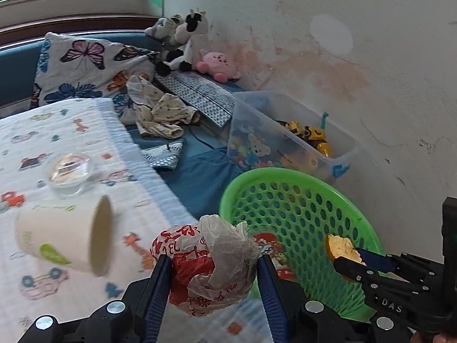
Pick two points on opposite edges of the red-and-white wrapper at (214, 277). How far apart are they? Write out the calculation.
Physical size ≈ 4.6 cm
Edge pixels: (195, 225), (226, 307)
Apparent size = √((226 - 195)² + (307 - 225)²) = 88 px
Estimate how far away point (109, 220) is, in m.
0.23
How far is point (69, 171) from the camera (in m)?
0.26
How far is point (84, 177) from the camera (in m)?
0.26
